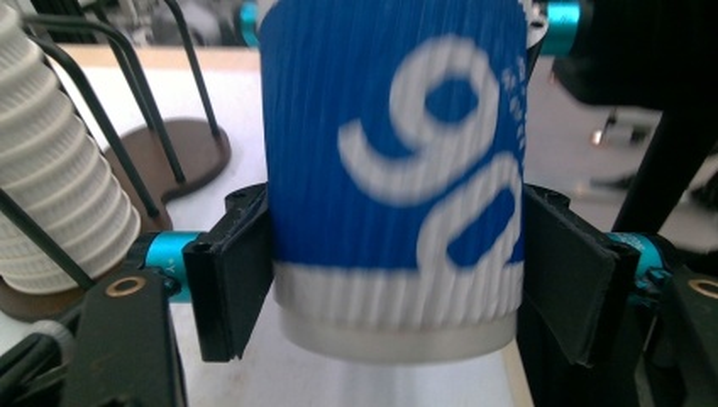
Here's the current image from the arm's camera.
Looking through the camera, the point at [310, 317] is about 0.079 metres away.
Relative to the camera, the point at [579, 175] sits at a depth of 1.385 metres.
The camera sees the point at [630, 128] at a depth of 1.615 metres.
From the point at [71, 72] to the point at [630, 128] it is 1.983 metres.
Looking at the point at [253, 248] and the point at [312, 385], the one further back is the point at [312, 385].
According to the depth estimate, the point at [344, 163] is 0.071 metres from the camera.
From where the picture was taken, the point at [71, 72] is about 0.191 metres away.
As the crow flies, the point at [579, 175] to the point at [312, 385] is 1.484 metres.
